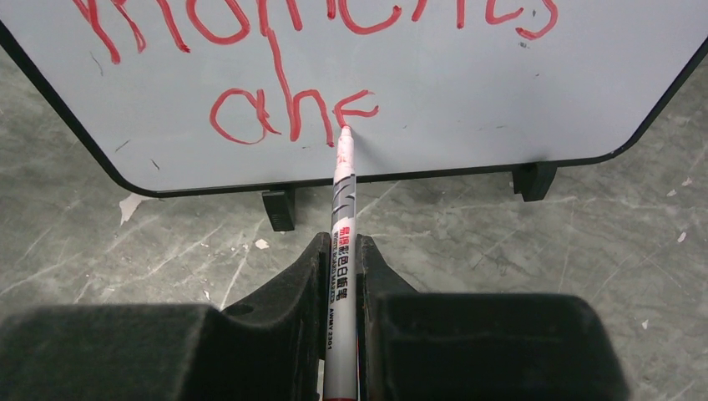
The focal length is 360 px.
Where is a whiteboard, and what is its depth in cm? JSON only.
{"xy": [505, 83], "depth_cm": 16.1}
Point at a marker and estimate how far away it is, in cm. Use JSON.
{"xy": [340, 357], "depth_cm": 10.3}
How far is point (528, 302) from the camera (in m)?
0.035
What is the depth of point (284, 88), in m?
0.155
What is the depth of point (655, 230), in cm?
25.2
